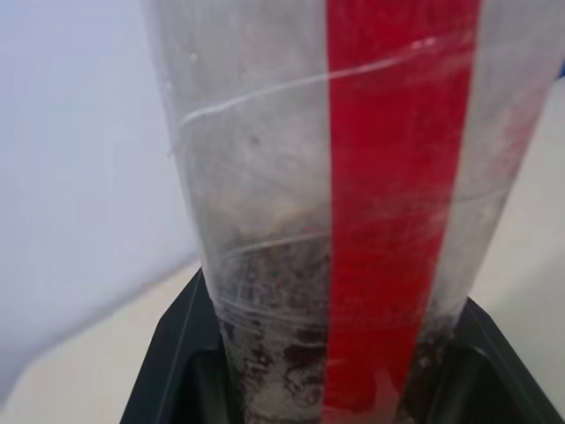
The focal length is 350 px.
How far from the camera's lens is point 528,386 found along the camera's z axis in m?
0.065

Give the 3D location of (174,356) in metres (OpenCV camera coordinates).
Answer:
(-0.018, 0.025, 0.060)

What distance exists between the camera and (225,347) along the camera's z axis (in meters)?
0.063

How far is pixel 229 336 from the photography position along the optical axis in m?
0.064

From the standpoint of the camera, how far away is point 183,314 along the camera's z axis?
67 millimetres

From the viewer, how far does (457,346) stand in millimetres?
63

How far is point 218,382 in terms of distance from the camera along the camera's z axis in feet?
0.197

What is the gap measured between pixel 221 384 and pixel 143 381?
1.3 centimetres

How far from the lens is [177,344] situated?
6.2 centimetres

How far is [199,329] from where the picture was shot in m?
0.063

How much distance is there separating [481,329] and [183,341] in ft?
0.189

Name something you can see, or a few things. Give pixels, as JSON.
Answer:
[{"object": "bottle", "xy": [354, 220]}]

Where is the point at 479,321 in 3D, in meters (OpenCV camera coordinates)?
(0.041, 0.022, 0.070)
